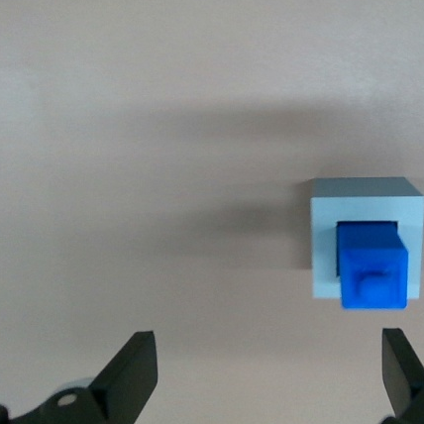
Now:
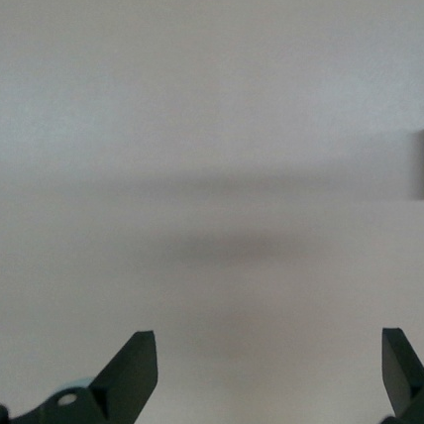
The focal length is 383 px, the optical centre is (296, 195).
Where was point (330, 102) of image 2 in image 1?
[185, 141]
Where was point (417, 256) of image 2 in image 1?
[304, 334]
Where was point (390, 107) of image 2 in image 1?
[264, 150]
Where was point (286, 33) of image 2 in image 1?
[121, 46]
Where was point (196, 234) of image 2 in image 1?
[35, 297]
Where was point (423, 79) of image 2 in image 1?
[306, 114]
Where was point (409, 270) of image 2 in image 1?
[295, 351]
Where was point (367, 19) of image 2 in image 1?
[227, 29]
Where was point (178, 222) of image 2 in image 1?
[12, 282]
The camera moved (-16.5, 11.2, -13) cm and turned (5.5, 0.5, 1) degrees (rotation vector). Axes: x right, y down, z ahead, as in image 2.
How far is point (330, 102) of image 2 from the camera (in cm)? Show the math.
In image 1: (185, 141)
Lens distortion: small
Without the rotation = (185, 141) rotated by (-5.5, -0.5, -1) degrees = (182, 180)
Parallax in x = 182 − 330 = -148 px
Pixels from centre = 182 − 296 = -114 px
Depth = (focal length × move right − pixels from centre × move ahead) / parallax = (383 × (-16.5) − (-114) × (-13)) / (-148) = (-6319.5 − 1482) / (-148) = -7801.5 / (-148) = 52.7 cm
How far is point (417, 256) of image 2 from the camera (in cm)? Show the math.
In image 1: (304, 334)
Lens distortion: small
Without the rotation = (304, 334) rotated by (-5.5, -0.5, -1) degrees = (304, 377)
Parallax in y = 377 − 256 = 121 px
Pixels from centre = 377 − 195 = 182 px
Depth = (focal length × move down − pixels from centre × move ahead) / parallax = (383 × 11.2 − 182 × (-13)) / 121 = (4289.6 − (-2366)) / 121 = 6655.6 / 121 = 55.0 cm
